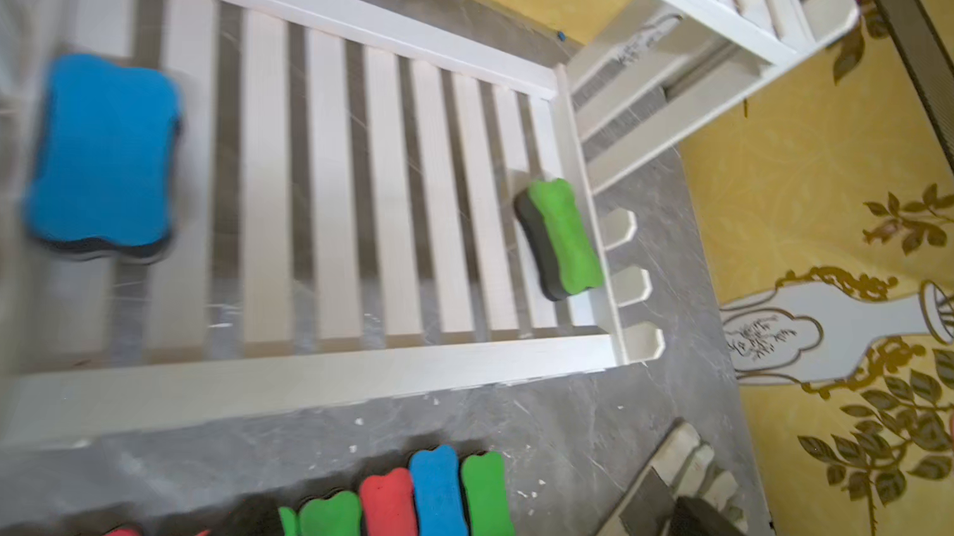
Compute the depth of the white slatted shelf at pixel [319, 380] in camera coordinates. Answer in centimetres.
~17.5 centimetres.
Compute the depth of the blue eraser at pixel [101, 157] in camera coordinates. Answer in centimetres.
~15.0 centimetres.
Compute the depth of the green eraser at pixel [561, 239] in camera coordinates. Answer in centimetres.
~25.5 centimetres.
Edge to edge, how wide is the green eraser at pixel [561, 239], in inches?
~1.4 inches.
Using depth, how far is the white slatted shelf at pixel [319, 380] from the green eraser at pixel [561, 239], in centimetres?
~15.6 centimetres.
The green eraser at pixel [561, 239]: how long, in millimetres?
~69 millimetres.
